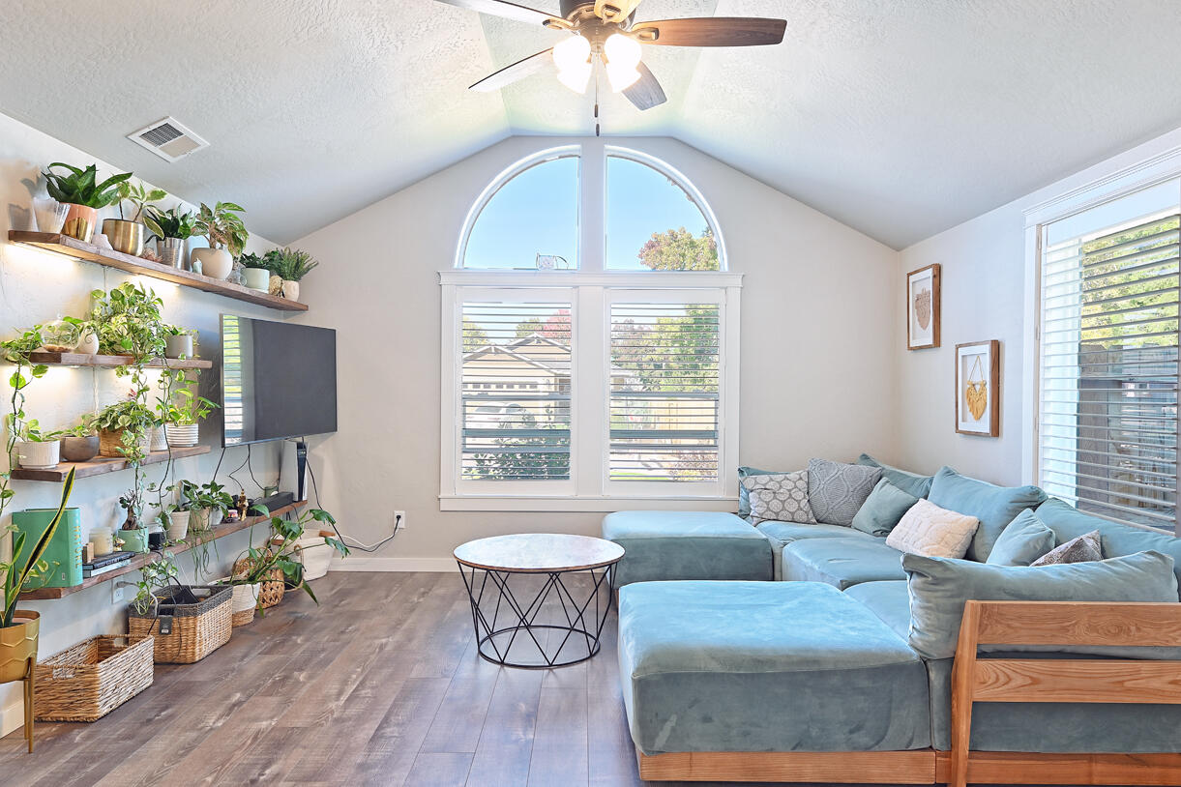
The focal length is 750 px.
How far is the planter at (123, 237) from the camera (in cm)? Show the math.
Opposite edges: (102, 231), (144, 231)
Actual span: about 18.3 cm
Span in the image = 144 - 102 = 42 px
Distance from the camera = focal length * actual span / span in the image = 750 * 18.3 / 42 = 326.8 cm
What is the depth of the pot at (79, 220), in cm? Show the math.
Opposite edges: (85, 205), (76, 239)
Actual span: about 13.6 cm
Span in the image = sqrt((85 - 76)^2 + (239 - 205)^2) = 35 px
Distance from the camera = focal length * actual span / span in the image = 750 * 13.6 / 35 = 291.4 cm
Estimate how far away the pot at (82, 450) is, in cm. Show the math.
Opposite edges: (60, 448), (99, 448)
Actual span: about 15.4 cm
Span in the image = 99 - 60 = 39 px
Distance from the camera = focal length * actual span / span in the image = 750 * 15.4 / 39 = 296.2 cm
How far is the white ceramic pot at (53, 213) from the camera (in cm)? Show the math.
Opposite edges: (33, 208), (69, 208)
Actual span: about 14.4 cm
Span in the image = 69 - 33 = 36 px
Distance from the camera = focal length * actual span / span in the image = 750 * 14.4 / 36 = 300.0 cm
